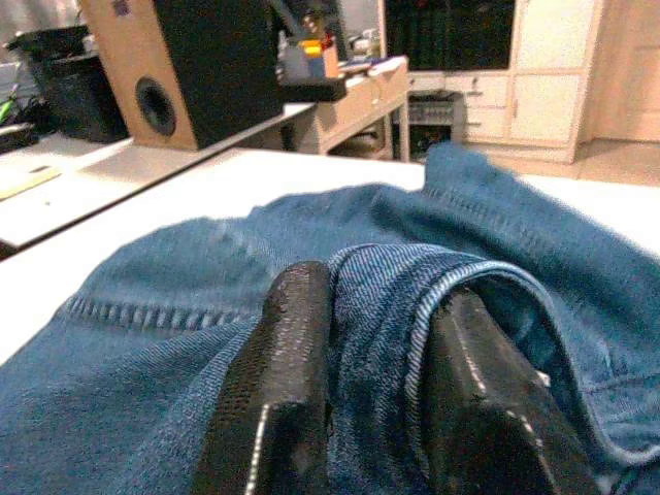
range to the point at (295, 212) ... 27 centimetres
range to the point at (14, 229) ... 57 centimetres
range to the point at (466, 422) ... 6 centimetres
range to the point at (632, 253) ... 19 centimetres
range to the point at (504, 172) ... 24 centimetres
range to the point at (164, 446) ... 9 centimetres
